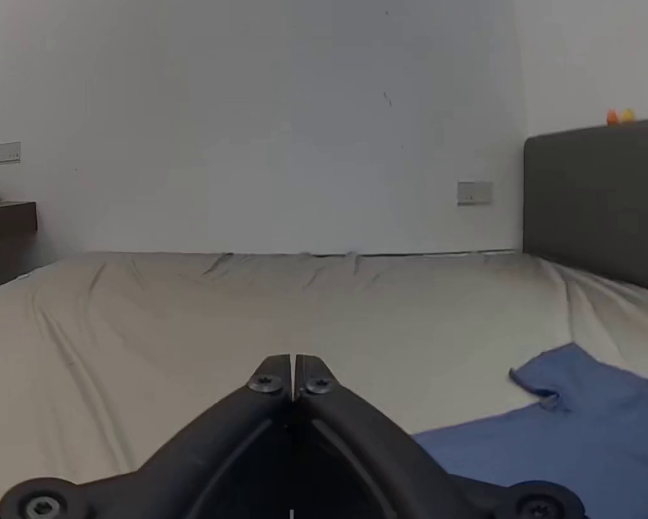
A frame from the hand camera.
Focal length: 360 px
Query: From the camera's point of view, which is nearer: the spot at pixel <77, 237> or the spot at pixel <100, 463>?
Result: spot at pixel <100, 463>
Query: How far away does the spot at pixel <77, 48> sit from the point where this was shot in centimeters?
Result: 118.2
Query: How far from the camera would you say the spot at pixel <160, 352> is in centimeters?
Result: 64.8
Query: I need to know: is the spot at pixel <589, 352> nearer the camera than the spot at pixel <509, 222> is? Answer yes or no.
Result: yes
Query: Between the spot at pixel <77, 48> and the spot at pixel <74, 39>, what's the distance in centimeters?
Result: 5.3
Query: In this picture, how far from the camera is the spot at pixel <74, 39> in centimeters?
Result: 116.9
